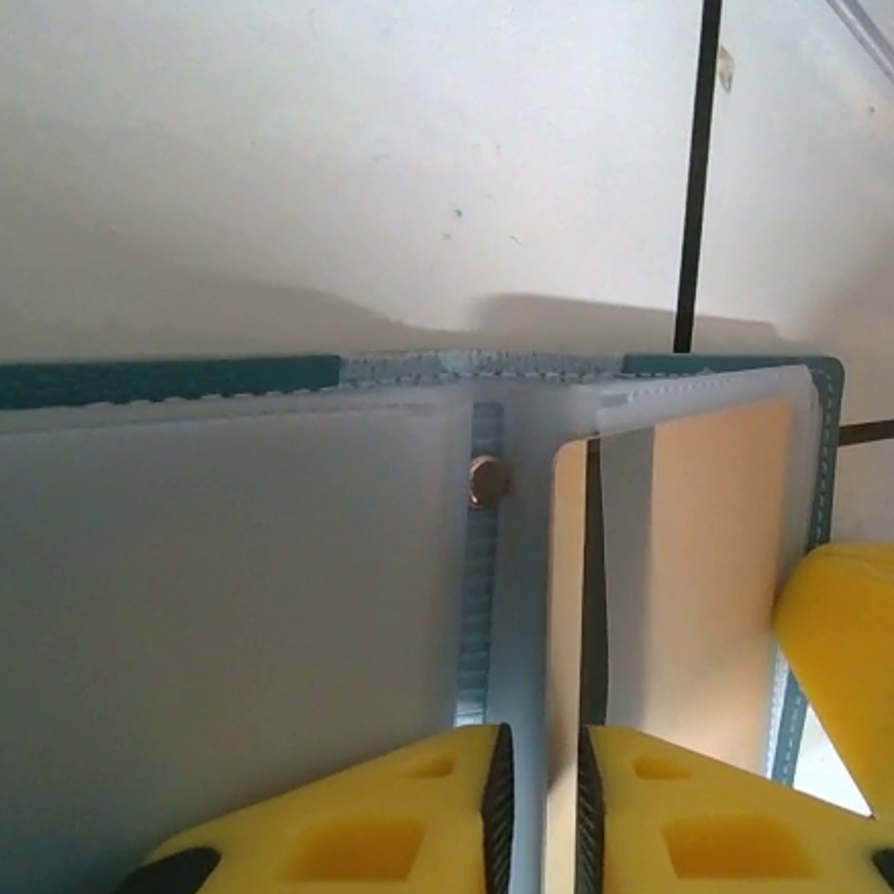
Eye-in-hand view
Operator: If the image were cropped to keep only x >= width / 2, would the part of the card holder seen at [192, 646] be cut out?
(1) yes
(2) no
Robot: 1
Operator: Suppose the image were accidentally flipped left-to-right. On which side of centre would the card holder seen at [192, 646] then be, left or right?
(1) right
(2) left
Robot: 1
